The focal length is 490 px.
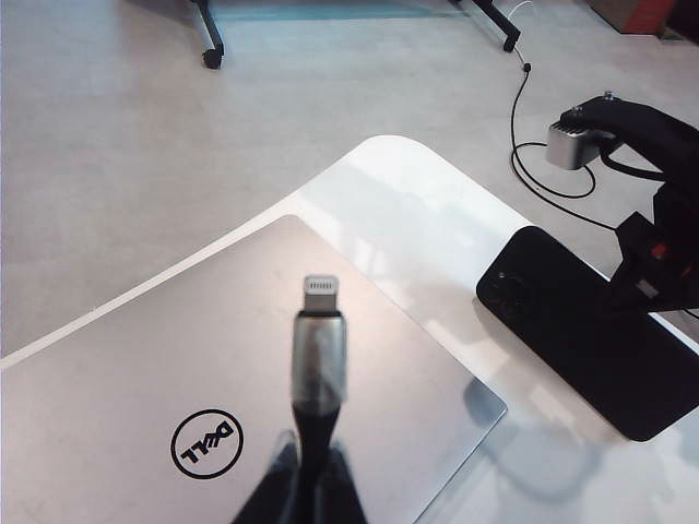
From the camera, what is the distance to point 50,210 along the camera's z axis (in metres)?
1.23

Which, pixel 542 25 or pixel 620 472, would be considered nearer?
pixel 620 472

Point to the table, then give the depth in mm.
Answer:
(404, 207), 472 mm

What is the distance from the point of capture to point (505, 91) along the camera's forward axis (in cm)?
196.1

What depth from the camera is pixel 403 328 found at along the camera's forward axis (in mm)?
363

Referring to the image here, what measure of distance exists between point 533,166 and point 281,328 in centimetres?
153.4

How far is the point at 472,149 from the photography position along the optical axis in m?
1.69

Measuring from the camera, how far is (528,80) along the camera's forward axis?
2047mm

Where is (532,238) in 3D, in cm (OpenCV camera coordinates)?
(13.0, -1.9, 37.2)

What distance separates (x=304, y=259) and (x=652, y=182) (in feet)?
5.74

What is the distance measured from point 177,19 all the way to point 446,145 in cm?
113.1

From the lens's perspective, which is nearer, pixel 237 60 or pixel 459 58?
pixel 237 60

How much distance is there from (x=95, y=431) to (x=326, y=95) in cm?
161.3

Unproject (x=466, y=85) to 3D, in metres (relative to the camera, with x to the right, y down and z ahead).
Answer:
(0.422, -0.695, 1.944)

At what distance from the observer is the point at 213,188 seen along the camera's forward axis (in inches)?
54.00

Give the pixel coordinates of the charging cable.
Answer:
(318, 360)

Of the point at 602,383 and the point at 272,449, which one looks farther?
the point at 602,383

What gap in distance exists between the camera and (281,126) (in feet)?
5.23

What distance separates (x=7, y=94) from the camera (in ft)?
4.80
